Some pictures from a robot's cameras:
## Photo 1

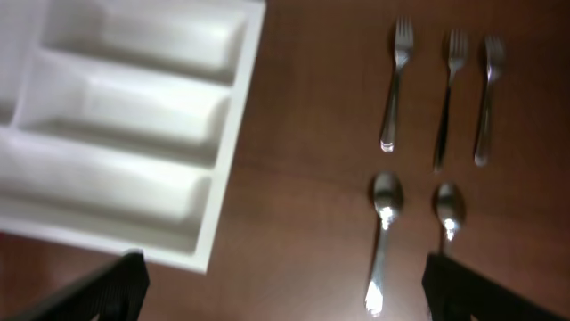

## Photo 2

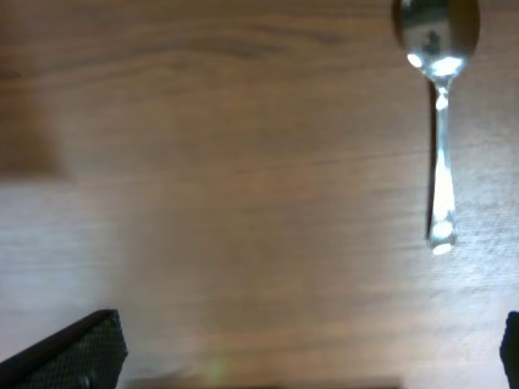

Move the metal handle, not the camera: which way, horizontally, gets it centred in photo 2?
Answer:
Left
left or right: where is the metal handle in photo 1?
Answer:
Right
